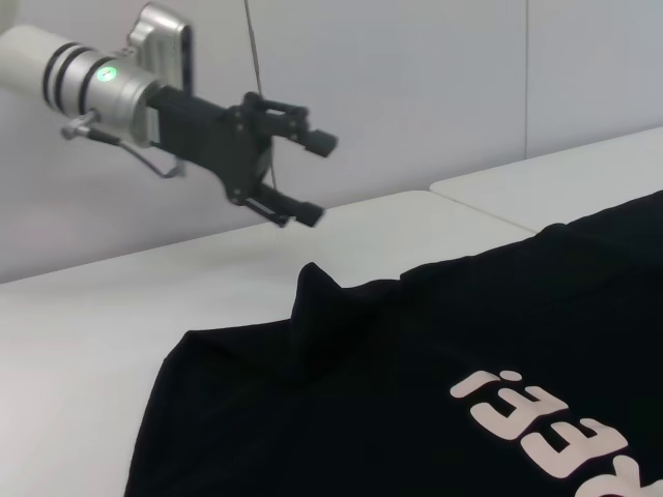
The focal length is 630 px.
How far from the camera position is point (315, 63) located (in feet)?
2.570

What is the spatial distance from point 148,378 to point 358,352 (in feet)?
0.530

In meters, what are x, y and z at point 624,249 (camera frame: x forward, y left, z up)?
(0.596, -0.269, 0.001)

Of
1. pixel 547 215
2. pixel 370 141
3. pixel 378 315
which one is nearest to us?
pixel 378 315

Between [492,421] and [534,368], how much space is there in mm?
66

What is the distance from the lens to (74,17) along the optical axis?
669 mm

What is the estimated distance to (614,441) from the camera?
0.350m

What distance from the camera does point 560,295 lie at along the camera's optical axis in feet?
1.713

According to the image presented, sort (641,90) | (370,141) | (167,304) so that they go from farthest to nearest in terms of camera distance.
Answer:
1. (641,90)
2. (370,141)
3. (167,304)

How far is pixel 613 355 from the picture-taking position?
43.2cm

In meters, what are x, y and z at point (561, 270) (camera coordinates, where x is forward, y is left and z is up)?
(0.565, -0.200, -0.018)

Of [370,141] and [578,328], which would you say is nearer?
[578,328]

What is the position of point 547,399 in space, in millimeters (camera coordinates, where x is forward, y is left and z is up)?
(393, -130, -93)

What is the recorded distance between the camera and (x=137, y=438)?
402 millimetres

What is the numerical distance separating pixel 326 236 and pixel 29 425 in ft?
1.242

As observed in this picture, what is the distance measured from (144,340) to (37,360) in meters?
0.086

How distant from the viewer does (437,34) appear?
83.1 centimetres

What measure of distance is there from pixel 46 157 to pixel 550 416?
1.944 feet

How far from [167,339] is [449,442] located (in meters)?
0.272

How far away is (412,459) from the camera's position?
357mm

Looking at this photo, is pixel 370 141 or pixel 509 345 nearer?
pixel 509 345

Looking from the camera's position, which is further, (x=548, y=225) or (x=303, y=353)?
(x=548, y=225)

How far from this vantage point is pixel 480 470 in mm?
342
